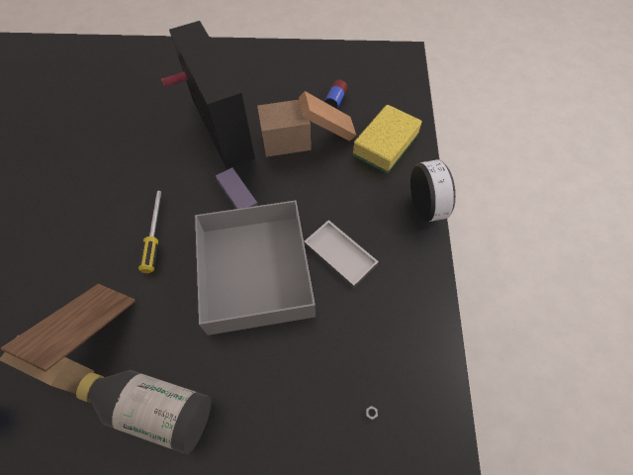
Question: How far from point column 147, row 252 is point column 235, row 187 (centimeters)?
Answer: approx. 16 cm

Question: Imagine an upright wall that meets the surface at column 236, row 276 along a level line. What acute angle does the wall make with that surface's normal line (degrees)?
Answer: approx. 0°

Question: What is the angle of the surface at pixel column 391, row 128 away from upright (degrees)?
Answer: approx. 90°

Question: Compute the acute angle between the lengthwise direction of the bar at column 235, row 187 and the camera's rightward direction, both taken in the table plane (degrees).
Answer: approx. 57°

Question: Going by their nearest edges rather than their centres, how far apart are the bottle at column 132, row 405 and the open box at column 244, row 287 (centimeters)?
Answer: approx. 7 cm

